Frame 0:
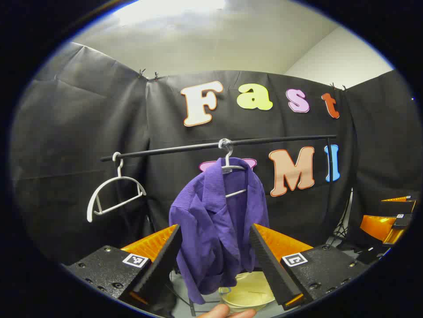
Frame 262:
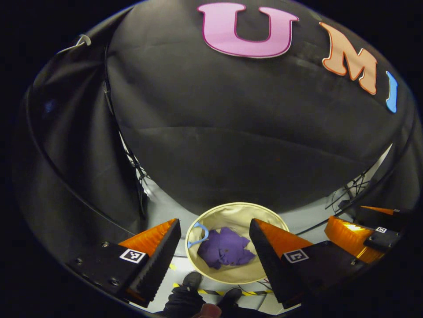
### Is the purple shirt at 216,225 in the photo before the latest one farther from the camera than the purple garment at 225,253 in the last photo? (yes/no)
No.

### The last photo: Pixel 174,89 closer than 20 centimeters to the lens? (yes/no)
No.

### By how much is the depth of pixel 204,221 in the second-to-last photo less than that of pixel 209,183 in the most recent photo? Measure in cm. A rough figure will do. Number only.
35

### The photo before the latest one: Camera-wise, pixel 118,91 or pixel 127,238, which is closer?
pixel 127,238

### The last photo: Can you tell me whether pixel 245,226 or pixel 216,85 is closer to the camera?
pixel 216,85

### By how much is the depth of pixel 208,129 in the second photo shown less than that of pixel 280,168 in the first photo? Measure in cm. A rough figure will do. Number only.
23

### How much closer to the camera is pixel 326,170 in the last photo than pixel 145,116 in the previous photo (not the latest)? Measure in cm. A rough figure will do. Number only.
36

